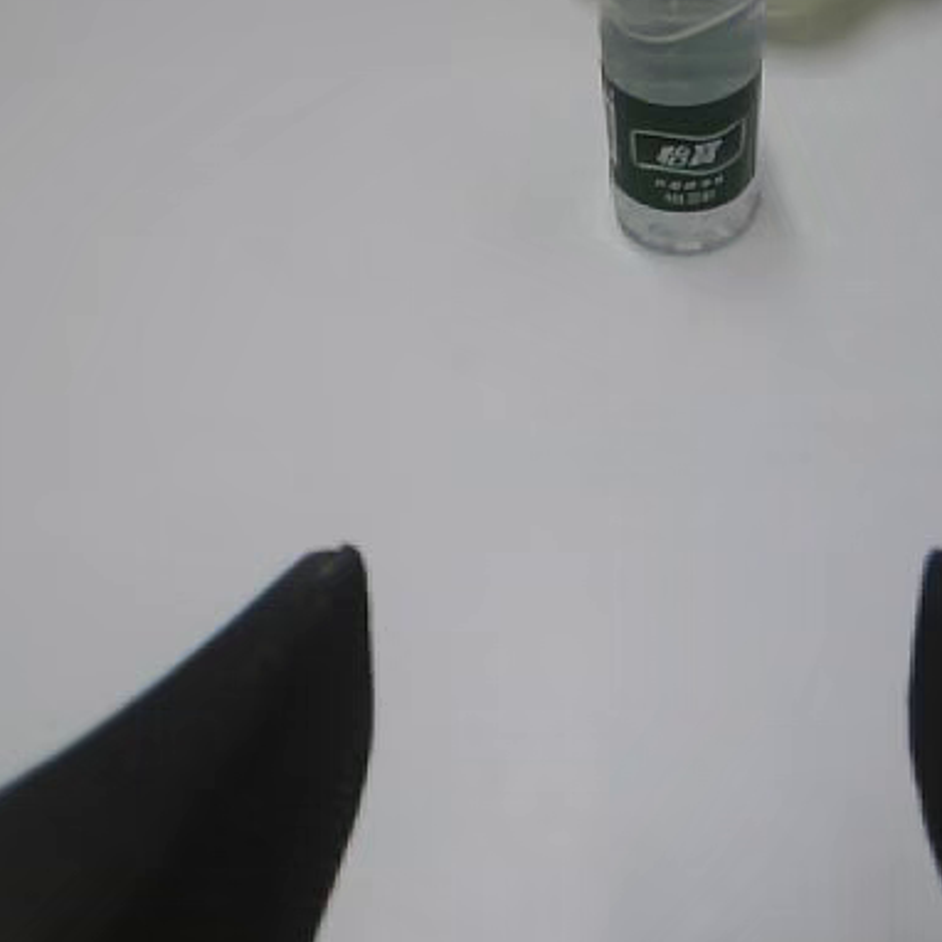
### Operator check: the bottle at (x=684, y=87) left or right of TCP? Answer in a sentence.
Relative to the gripper, the bottle at (x=684, y=87) is on the right.

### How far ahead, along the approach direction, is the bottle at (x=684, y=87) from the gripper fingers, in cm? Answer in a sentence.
The forward offset of the bottle at (x=684, y=87) from the gripper's fingertips along the approach axis is 32.0cm.

